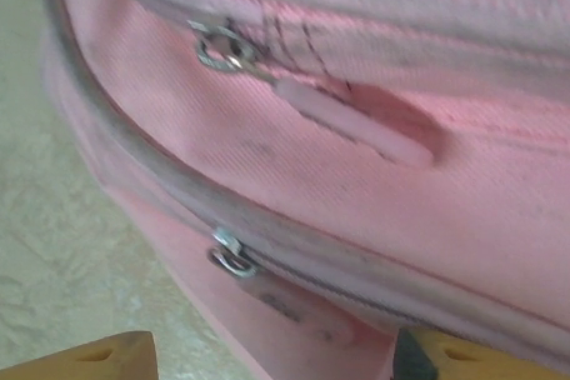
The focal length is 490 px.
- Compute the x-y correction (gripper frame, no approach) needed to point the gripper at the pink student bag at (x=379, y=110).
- 0.7 inches right and 1.6 inches up
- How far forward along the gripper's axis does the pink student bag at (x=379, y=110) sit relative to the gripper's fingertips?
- about 0.8 inches
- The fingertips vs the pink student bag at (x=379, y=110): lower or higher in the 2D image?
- lower
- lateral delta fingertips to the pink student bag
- 0.7 inches right
